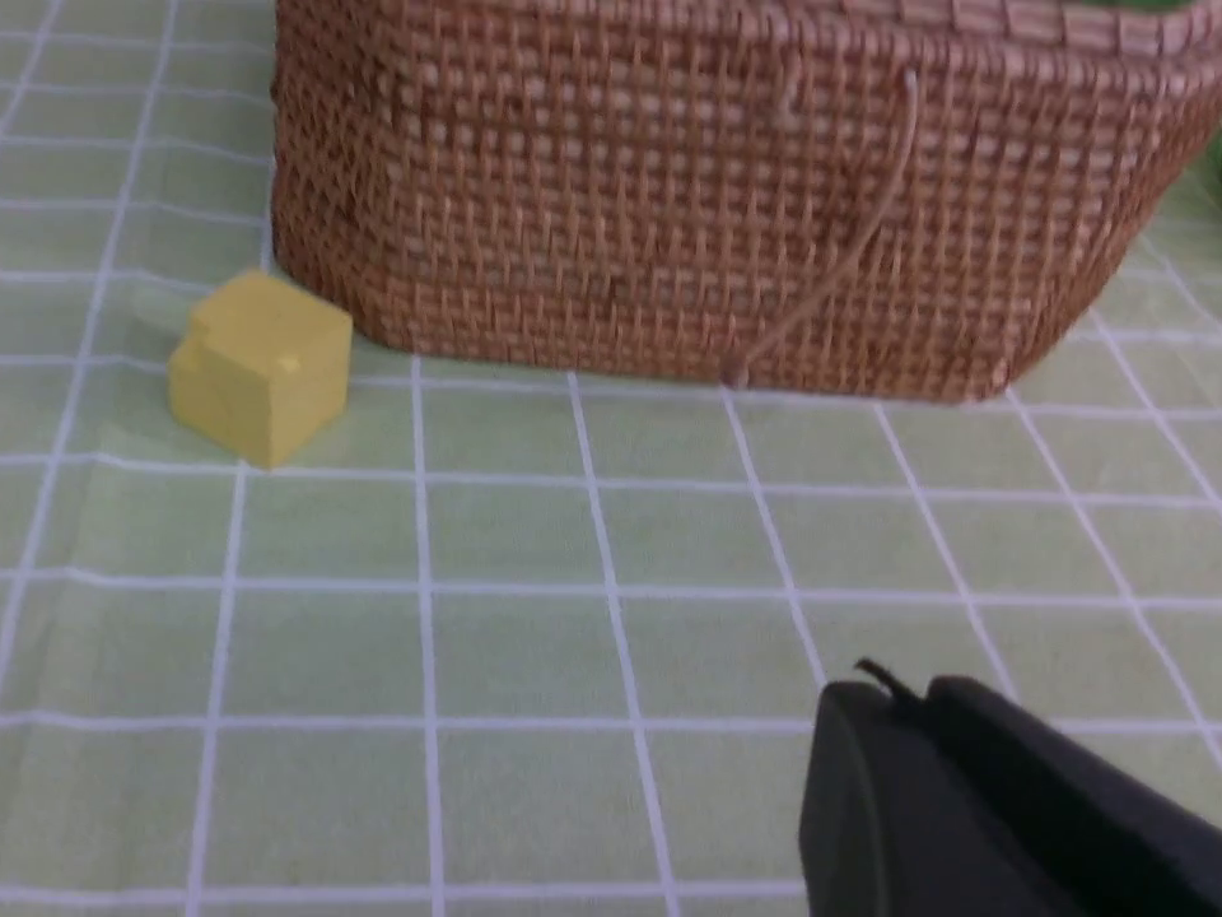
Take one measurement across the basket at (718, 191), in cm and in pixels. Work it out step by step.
True span ≈ 25.7 cm
Opposite edges: (271, 201), (1157, 201)
Apparent span = 1157 - 271 = 886 px
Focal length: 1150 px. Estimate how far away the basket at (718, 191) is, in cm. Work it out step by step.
Distance = focal length × true span / apparent span = 1150 × 25.7 / 886 = 33.4 cm
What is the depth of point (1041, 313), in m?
0.342
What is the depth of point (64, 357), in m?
0.329
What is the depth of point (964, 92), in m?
0.285
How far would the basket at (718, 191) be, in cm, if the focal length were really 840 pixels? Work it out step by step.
Distance = focal length × true span / apparent span = 840 × 25.7 / 886 = 24.4 cm
